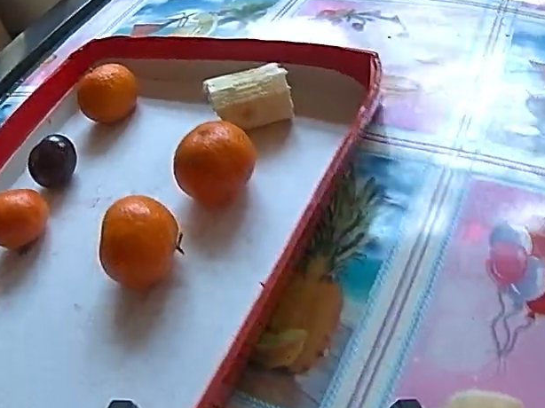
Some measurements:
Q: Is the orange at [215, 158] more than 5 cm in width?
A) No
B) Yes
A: A)
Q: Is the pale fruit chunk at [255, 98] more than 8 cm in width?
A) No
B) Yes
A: A)
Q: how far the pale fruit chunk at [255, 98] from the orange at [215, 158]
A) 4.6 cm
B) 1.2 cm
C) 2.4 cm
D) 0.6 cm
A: A)
